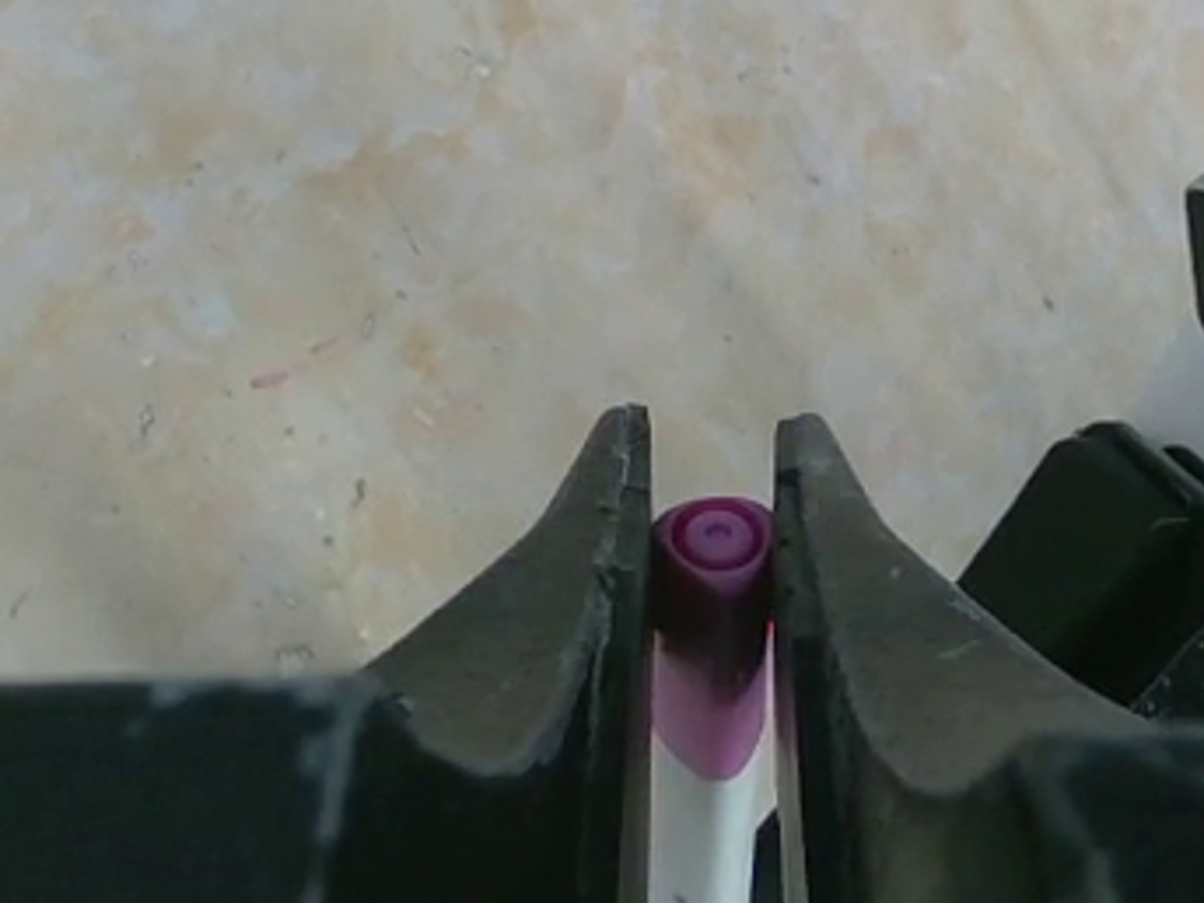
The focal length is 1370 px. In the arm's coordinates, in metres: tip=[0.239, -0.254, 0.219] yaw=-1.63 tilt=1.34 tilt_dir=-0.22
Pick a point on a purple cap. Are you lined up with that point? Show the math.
Purple cap: at (705, 600)
Going straight down, the gripper lands at: (212, 668)
Offset right in the picture ≈ -0.010 m, after correcting for the viewing angle (in raw pixels, the point is right of the landing spot)
Offset up in the picture ≈ -0.020 m, after correcting for the viewing angle (in raw pixels, the point is above the landing spot)
Picture right, in the arm's axes = (cos(yaw), sin(yaw)) = (cos(-1.63), sin(-1.63)) = (-0.059, -0.998)
Picture up, in the arm's axes = (-sin(yaw), cos(yaw)) = (0.998, -0.059)
Move = offset right × picture right + offset up × picture up = -0.010 × (-0.059, -0.998) + (-0.020) × (0.998, -0.059) = (-0.019, 0.011) m
Goal = tip + move = (0.239, -0.254) + (-0.019, 0.011) = (0.220, -0.243) m
Length of the move = √((-0.019)² + 0.011²) = 0.022 m
Lined up (within 0.02 m)? 0.022 ≥ 0.02, so no
